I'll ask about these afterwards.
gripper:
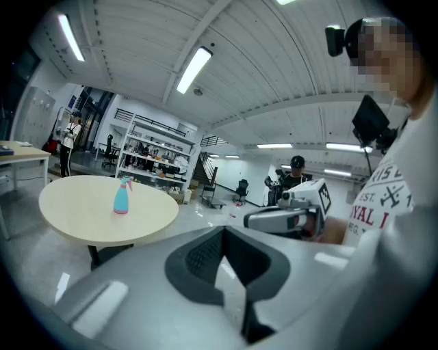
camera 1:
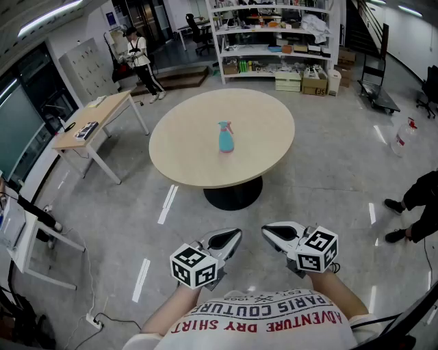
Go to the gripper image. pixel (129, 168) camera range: 216 centimetres
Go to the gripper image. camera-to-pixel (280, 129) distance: 267 centimetres
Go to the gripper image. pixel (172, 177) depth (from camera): 287 centimetres
